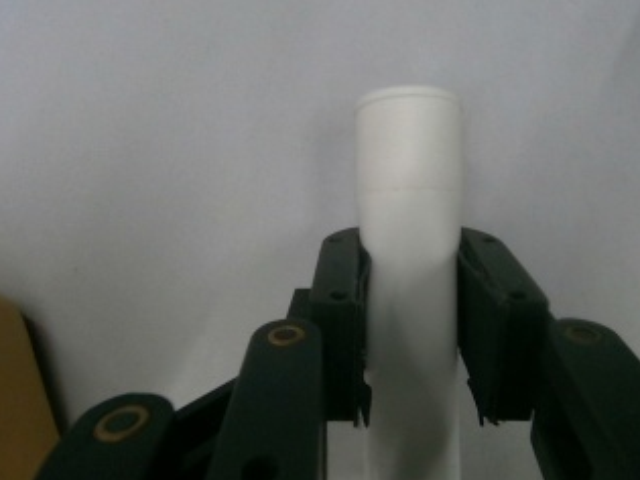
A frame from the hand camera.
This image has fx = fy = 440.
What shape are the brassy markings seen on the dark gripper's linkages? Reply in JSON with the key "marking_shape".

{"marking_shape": "ring"}

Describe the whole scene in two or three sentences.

A dark two-fingered gripper reaches in from the bottom of the view and has a white cylindrical object between its jaws. Behind it is a plain, pale grey surface. Part of a tan or orange-brown object shows at the lower left edge.

Is the spot at (320, 336) at a shallower depth than the spot at (620, 165)?

yes

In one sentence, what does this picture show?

It shows a dark robotic gripper with a white, tube-like object between its fingers against a plain pale background.

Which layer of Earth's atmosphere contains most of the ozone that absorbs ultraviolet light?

Most of that ozone is in the stratosphere.

Between the white tube at (409, 263) and the spot at (135, 310), which is at greater depth?

The more distant is the spot at (135, 310).

